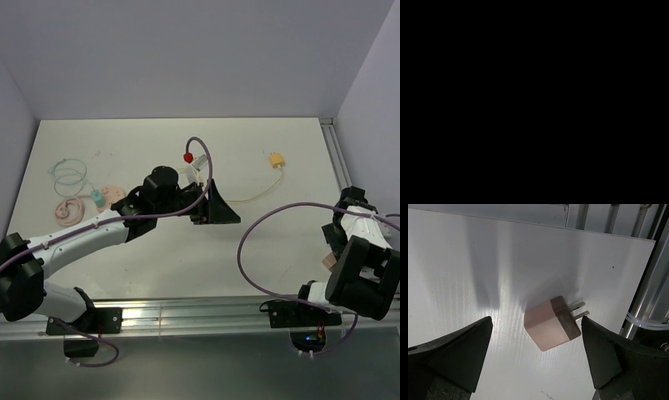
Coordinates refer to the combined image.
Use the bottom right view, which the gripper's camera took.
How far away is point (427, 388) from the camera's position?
0.07m

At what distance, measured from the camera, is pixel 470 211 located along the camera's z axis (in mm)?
135

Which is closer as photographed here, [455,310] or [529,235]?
[529,235]

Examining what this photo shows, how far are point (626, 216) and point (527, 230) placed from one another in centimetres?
9.9

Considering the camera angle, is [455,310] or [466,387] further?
[455,310]

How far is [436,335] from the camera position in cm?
17.0

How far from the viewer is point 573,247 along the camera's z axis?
14.6 centimetres

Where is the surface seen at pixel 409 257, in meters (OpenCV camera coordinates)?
(-0.113, -0.037, 0.135)

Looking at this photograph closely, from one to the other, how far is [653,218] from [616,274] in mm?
66

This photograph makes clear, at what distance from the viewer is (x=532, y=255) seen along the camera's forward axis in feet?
0.48

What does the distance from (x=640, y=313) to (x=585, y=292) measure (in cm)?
7.4

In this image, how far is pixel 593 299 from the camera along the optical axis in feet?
0.57

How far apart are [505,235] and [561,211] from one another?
0.183 feet

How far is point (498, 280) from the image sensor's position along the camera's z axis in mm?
152

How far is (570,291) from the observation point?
16.5 centimetres

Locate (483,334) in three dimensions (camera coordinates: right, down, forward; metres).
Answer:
(-0.047, 0.027, 0.130)

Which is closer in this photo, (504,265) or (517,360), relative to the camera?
(504,265)
